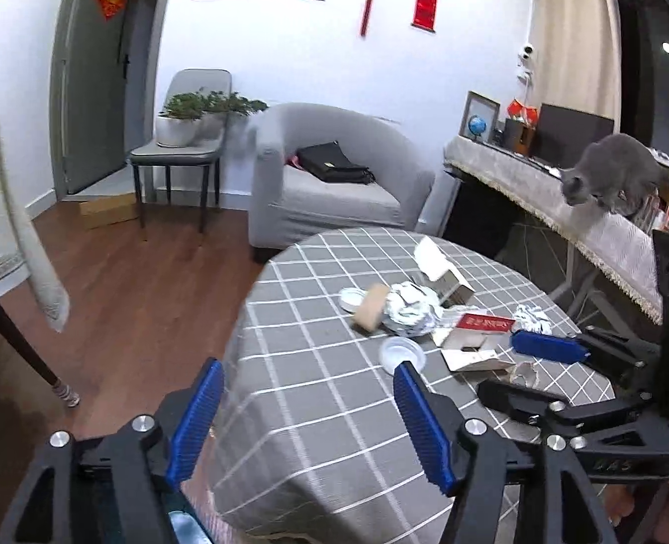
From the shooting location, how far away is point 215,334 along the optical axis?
0.90 meters

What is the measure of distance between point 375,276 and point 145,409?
0.68 m

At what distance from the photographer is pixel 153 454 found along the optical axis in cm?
5.6

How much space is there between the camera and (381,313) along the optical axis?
0.892ft

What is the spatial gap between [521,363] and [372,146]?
1338 mm

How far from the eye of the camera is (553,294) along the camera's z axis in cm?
109.5

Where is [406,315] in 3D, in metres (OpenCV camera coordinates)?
(0.064, 0.038, 0.266)

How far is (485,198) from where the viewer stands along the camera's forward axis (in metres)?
1.54

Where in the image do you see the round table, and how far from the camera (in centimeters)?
(310, 403), 20.1 centimeters

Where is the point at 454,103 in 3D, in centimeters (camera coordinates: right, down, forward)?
(72.8, -99.4, 151.6)

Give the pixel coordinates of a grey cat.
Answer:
[618, 174]

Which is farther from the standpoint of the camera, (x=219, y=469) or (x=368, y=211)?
(x=368, y=211)

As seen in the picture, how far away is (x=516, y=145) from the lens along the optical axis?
147.0 cm

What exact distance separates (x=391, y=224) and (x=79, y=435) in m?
1.28

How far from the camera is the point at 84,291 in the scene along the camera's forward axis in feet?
2.91

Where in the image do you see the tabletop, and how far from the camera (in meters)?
(310,353), 0.242 meters

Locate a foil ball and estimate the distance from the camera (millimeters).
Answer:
(409, 311), 265 millimeters

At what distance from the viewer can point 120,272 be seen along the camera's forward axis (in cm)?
103.8

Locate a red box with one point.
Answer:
(483,325)

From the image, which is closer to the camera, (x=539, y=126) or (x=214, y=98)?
(x=214, y=98)

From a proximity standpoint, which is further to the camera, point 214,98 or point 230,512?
point 214,98

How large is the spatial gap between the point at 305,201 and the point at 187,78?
1.01 m

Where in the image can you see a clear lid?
[402,353]
